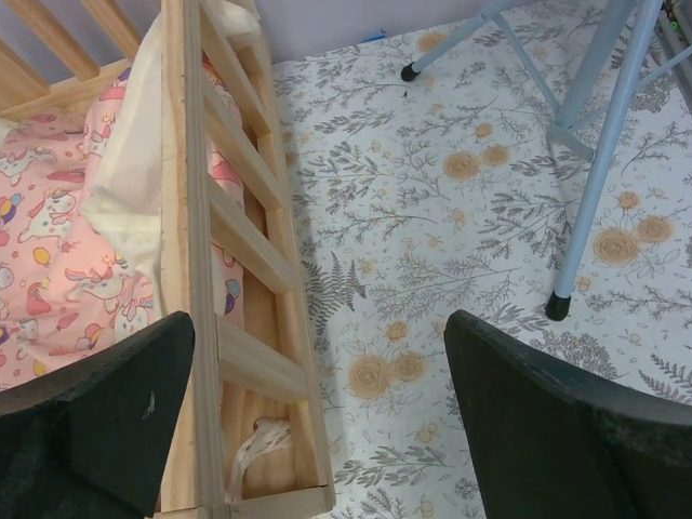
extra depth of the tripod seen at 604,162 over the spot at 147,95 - 7.4 cm.
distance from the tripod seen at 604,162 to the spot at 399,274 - 22.1 cm.
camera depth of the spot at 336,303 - 51.8 cm.
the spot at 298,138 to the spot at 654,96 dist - 41.7 cm.
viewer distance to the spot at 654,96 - 53.8 cm.
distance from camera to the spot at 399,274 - 51.8 cm.
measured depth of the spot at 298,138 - 62.4 cm.
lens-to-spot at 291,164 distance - 60.9 cm.
